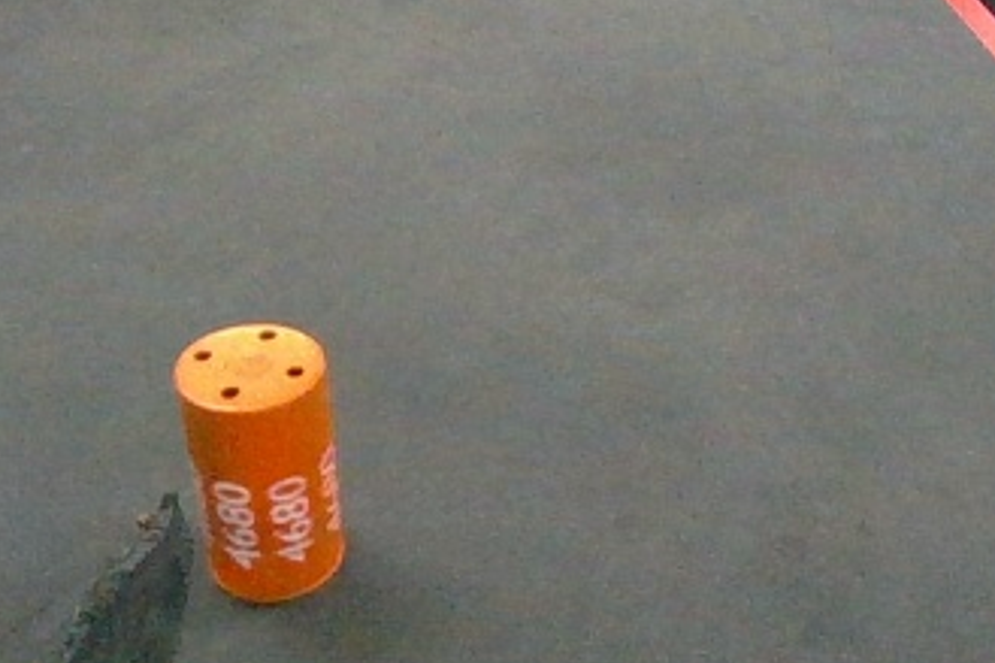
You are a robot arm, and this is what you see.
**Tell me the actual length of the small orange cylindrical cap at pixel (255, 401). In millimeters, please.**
About 89 mm.

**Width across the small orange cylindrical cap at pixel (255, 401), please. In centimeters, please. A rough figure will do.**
About 4 cm.

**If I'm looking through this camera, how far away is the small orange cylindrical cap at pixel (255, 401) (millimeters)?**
About 352 mm.

